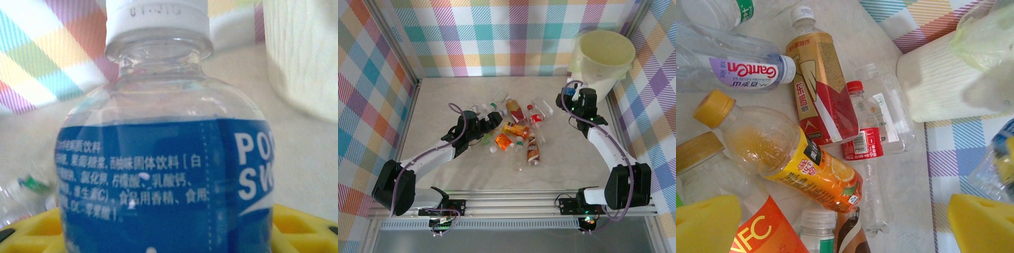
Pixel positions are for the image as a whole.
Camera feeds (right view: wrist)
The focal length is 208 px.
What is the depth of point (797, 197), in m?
0.263
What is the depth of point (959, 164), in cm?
67.5
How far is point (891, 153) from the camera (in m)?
0.361
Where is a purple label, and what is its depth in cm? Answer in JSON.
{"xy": [733, 68], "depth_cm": 17.4}
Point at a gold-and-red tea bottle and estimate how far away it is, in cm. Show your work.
Pixel: (821, 90)
Opposite edges: (793, 83), (840, 68)
Size in the image = sqrt((840 - 793)^2 + (83 - 68)^2) = 49 px
Actual size ≈ 6.3 cm
Distance = focal length * actual size / size in the image = 208 * 6.3 / 49 = 26.7 cm
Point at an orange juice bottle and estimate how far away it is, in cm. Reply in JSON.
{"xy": [787, 155], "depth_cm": 19.5}
